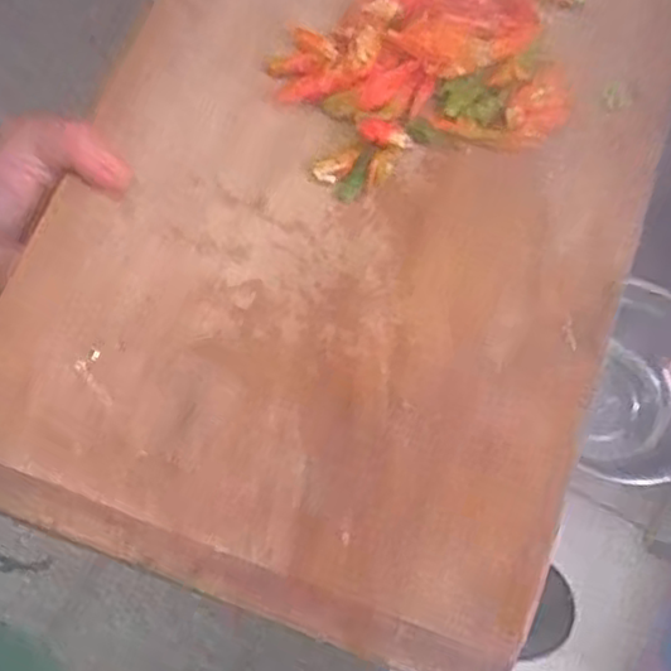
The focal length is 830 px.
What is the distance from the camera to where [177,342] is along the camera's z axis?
342 mm

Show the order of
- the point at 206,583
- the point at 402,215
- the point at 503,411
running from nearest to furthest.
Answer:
1. the point at 206,583
2. the point at 503,411
3. the point at 402,215

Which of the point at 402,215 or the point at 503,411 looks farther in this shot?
the point at 402,215

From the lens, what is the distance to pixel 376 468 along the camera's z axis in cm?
32.2

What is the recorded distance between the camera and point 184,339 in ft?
1.123

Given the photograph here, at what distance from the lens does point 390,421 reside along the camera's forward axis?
1.083 feet

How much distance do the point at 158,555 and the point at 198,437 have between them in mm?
49

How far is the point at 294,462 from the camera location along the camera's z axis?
1.052ft

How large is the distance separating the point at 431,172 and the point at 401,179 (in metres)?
0.014

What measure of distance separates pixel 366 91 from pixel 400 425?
0.151 metres

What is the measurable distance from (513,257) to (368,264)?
0.061 meters

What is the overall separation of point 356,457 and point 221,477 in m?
0.053

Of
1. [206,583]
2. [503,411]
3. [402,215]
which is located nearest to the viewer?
[206,583]

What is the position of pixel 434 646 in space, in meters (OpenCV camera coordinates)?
(0.036, 0.115, 0.300)

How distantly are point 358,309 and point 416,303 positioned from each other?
25 millimetres

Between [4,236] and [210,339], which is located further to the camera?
[4,236]

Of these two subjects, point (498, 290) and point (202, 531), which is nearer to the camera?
point (202, 531)

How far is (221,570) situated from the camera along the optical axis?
30.6 cm

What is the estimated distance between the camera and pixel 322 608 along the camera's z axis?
304 mm

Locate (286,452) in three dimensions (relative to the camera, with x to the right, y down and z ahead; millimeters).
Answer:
(-19, 46, 322)

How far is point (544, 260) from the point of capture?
36.2cm

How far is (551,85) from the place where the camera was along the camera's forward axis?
1.281 feet

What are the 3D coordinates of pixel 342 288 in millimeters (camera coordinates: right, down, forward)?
(2, -19, 355)
